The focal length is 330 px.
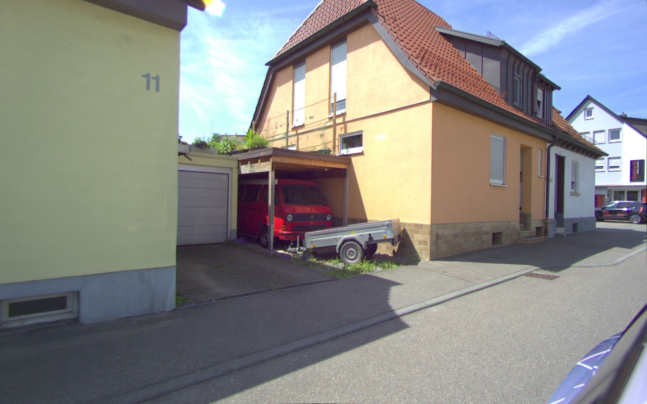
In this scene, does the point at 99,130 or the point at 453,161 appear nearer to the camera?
the point at 99,130

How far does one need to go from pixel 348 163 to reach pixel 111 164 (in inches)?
272

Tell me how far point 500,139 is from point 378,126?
3.98m

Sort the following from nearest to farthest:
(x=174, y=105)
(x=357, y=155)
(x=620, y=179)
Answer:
(x=174, y=105)
(x=357, y=155)
(x=620, y=179)

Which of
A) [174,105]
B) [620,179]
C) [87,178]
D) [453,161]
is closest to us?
[87,178]

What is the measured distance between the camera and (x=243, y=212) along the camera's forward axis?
35.5ft

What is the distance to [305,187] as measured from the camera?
32.3 ft

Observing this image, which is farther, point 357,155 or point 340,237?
point 357,155

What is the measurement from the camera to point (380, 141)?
8.99 metres

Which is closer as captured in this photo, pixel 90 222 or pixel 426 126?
pixel 90 222

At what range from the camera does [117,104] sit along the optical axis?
3.87 meters

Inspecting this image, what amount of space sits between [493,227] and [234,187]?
8418 mm

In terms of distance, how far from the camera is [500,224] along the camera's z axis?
389 inches

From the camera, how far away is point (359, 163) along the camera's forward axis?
9.63 m

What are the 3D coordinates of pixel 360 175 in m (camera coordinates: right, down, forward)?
(1.19, -0.62, 9.57)

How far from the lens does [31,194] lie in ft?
11.2

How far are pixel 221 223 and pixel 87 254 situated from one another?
5849mm

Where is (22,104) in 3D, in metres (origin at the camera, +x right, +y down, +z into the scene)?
(-2.96, -0.90, 3.33)

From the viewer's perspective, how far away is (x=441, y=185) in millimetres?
7963

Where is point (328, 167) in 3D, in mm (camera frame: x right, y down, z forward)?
(273, -900, 10204)

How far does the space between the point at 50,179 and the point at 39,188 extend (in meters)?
0.13

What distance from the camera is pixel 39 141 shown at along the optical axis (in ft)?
11.3

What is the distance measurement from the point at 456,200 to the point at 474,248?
149 cm
